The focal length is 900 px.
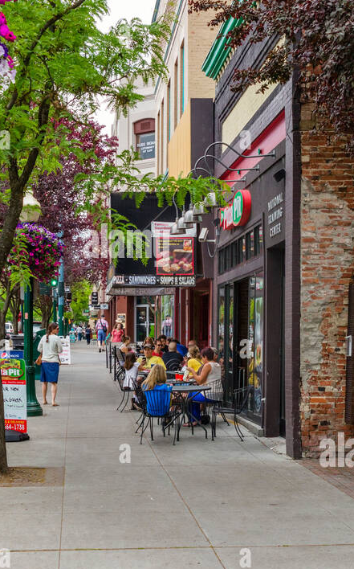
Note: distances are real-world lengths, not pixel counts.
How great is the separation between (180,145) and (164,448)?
46.1 feet

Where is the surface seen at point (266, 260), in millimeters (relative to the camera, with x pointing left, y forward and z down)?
(-1389, 14132, -368)

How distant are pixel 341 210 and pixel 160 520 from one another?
18.2ft

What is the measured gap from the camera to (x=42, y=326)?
1352 inches

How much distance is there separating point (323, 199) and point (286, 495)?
4354mm

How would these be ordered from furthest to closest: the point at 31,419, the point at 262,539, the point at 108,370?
the point at 108,370
the point at 31,419
the point at 262,539

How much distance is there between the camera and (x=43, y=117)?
10.2 metres

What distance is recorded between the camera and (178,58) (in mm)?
27331

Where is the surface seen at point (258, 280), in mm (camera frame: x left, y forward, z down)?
(-1340, 15123, -74)

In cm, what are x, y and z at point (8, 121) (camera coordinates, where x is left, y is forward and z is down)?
(175, 933, -169)

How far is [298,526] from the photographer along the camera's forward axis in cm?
811

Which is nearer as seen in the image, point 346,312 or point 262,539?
point 262,539

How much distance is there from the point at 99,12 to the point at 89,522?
552 cm

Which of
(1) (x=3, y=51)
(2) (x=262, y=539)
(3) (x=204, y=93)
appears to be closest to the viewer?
(1) (x=3, y=51)

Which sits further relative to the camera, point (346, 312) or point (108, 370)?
point (108, 370)

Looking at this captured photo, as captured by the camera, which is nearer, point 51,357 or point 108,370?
point 51,357

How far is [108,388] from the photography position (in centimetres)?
2531

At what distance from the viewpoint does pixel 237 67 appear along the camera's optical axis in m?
16.9

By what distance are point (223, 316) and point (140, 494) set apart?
1054 centimetres

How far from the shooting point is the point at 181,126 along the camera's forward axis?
25.0 m

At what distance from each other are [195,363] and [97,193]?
6456mm

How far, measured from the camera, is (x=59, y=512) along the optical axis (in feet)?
28.5

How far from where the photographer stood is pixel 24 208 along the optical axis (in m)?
14.8
